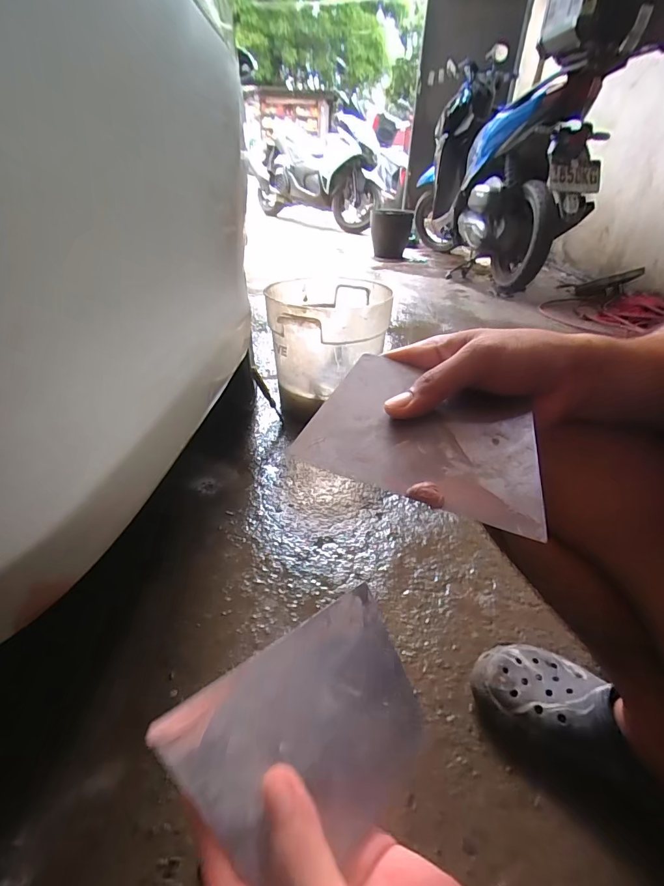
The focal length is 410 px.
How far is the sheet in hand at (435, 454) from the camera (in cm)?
25.1
